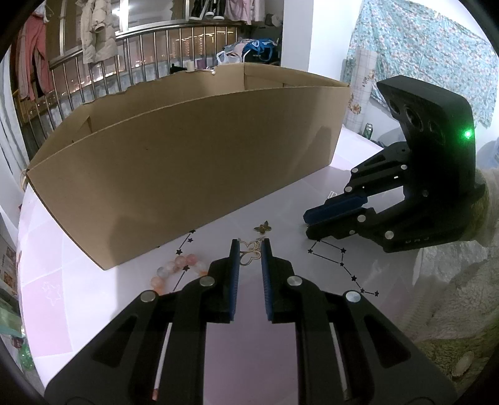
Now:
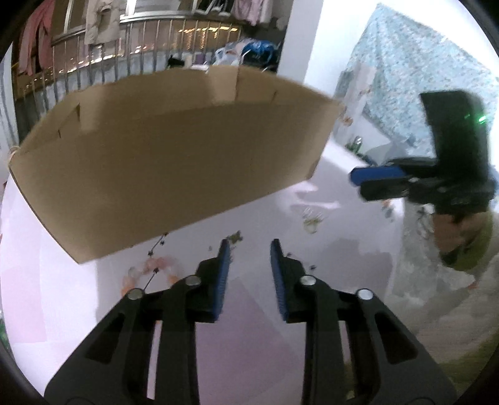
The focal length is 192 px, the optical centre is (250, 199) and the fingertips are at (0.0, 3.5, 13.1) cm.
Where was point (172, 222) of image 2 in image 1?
[197, 218]
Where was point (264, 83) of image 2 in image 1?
[271, 75]
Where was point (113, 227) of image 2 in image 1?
[135, 228]
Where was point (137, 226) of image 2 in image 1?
[162, 226]
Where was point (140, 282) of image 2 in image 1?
[170, 281]
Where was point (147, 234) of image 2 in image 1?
[173, 233]
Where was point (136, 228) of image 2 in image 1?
[161, 227]
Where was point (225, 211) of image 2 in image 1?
[250, 203]
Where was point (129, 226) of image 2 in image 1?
[153, 226]
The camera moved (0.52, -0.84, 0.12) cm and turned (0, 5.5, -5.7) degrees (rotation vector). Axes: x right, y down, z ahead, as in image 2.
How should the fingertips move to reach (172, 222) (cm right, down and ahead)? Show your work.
Same point in image 1: (197, 218)
Lens distortion: small
Corrected for the turn = (197, 218) rotated by (0, -5.5, 5.7) degrees = (175, 212)
Disparity in y = 212 - 222 = -10 px
Pixels from centre = 212 - 199 = 13 px
Depth = (focal length × move down - pixels from centre × move ahead) / disparity = (192 × (-0.84) - 13 × 0.12) / (-10) = (-161.28 - 1.56) / (-10) = -162.84 / (-10) = 16.3 cm
Right of the camera ≈ -7.1 cm
Down from the camera ≈ 2.1 cm
Offset = (right, down, depth) - fingertips = (-7.1, 2.1, 16.3) - (0.0, 3.5, 13.1) = (-7.1, -1.4, 3.2) cm
If I closed now, would that point be between the fingertips? no
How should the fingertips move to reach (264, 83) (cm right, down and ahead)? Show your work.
Same point in image 1: (271, 75)
Lens distortion: too large to triangulate
Estimated depth ≈ 26.8 cm
Right of the camera ≈ 2.2 cm
Down from the camera ≈ -18.6 cm
Offset = (right, down, depth) - fingertips = (2.2, -18.6, 26.8) - (0.0, 3.5, 13.1) = (2.2, -22.1, 13.7) cm
If I closed now, would that point be between the fingertips? no
